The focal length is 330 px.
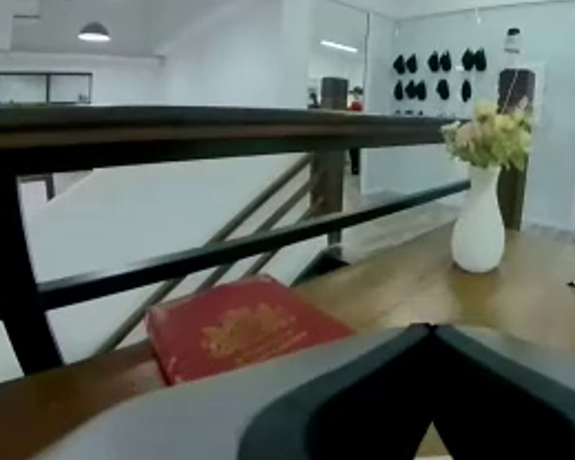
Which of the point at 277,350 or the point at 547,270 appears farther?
the point at 547,270

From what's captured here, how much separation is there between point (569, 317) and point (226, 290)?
49.3 centimetres

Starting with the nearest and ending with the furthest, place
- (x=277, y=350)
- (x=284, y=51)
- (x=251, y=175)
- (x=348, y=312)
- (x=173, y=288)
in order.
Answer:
(x=277, y=350)
(x=348, y=312)
(x=173, y=288)
(x=251, y=175)
(x=284, y=51)

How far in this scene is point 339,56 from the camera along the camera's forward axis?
383.7 centimetres

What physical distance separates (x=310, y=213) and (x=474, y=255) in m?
2.01

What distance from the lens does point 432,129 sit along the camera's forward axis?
79.1 cm

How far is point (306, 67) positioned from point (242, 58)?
0.84 metres

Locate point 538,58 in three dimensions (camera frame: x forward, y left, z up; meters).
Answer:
(2.283, -2.311, 1.653)

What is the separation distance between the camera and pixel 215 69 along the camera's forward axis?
3.98m

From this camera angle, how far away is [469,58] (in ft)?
9.48

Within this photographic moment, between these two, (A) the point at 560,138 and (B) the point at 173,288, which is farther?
(A) the point at 560,138

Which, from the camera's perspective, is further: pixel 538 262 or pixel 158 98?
pixel 158 98

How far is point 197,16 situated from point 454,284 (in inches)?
171.98

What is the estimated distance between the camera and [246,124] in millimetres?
529

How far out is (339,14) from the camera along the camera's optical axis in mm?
3408

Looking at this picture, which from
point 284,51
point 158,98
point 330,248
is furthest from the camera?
point 158,98

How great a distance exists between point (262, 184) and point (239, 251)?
5.591ft

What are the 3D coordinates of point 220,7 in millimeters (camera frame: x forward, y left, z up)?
(3272, 879, 2289)

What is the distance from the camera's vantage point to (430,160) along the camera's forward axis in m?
3.22

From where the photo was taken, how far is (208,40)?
401.6cm

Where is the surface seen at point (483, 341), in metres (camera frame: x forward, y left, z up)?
(0.088, -0.056, -0.036)

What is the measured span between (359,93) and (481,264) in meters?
4.02

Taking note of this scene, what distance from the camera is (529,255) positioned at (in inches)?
22.91
